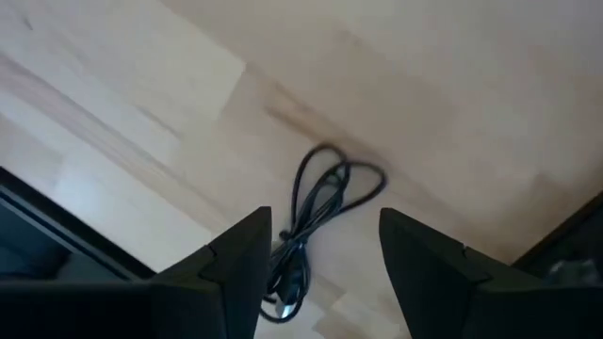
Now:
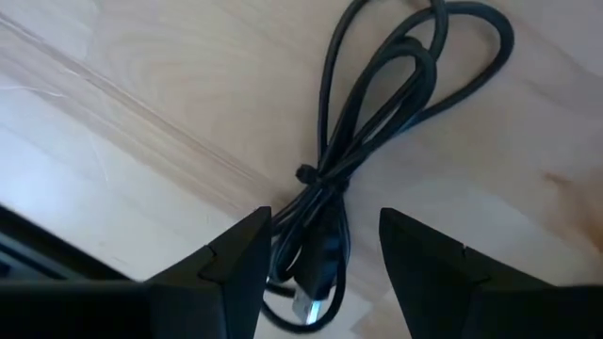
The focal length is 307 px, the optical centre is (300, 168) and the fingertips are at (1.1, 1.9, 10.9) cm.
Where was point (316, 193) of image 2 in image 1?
[289, 245]
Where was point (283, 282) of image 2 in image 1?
[270, 294]
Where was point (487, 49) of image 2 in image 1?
[374, 182]
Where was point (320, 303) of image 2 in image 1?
[289, 307]
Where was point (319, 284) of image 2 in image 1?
[289, 296]
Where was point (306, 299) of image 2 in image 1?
[282, 304]
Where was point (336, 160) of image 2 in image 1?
[301, 229]
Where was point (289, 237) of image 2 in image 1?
[274, 269]
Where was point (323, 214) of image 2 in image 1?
[293, 257]
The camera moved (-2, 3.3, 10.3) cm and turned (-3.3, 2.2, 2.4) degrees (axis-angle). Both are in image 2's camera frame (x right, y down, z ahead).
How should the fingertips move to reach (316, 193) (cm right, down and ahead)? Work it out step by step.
Match in image 1: (289, 245)
Lens distortion: small
Corrected for the turn = (289, 245) rotated by (3.3, -2.2, -2.4) degrees = (280, 227)
Parallax in x = 280 - 316 = -36 px
Pixels from centre = 280 - 300 = -20 px
Depth = (focal length × move right - pixels from centre × move ahead) / parallax = (307 × (-2) - (-20) × 10.3) / (-36) = (-614 - (-206)) / (-36) = -408 / (-36) = 11.3 cm
Right of the camera = (x - centre x) × depth / focal length = (316 - 300) × 11.3 / 307 = 0.6 cm
Down from the camera = (y - centre y) × depth / focal length = (193 - 168) × 11.3 / 307 = 0.9 cm
From the fingertips = (right, down, depth) - fingertips = (0.6, 0.9, 11.3) - (1.1, 1.9, 10.9) = (-0.5, -1.0, 0.4) cm
Between the fingers? maybe
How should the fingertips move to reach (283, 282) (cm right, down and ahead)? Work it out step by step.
Match in image 1: (270, 294)
Lens distortion: small
Corrected for the turn = (270, 294) rotated by (3.3, -2.2, -2.4) degrees = (264, 276)
Parallax in x = 264 - 283 = -19 px
Pixels from centre = 264 - 300 = -36 px
Depth = (focal length × move right - pixels from centre × move ahead) / parallax = (307 × (-2) - (-36) × 10.3) / (-19) = (-614 - (-370.8)) / (-19) = -243.2 / (-19) = 12.8 cm
Right of the camera = (x - centre x) × depth / focal length = (283 - 300) × 12.8 / 307 = -0.7 cm
Down from the camera = (y - centre y) × depth / focal length = (282 - 168) × 12.8 / 307 = 4.8 cm
From the fingertips = (right, down, depth) - fingertips = (-0.7, 4.8, 12.8) - (1.1, 1.9, 10.9) = (-1.8, 2.9, 1.9) cm
Between the fingers? no
